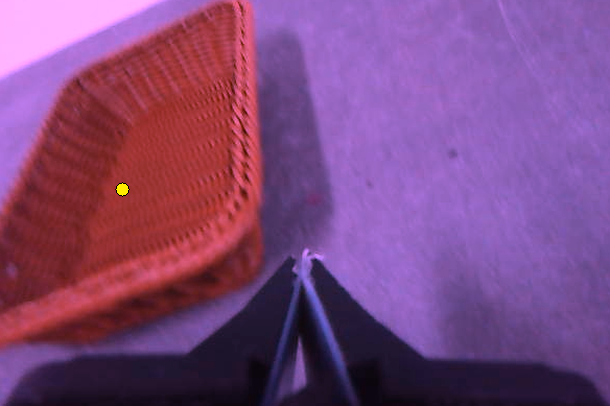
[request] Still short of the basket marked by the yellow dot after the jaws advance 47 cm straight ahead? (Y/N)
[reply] N
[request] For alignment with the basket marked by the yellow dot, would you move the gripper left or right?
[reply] left
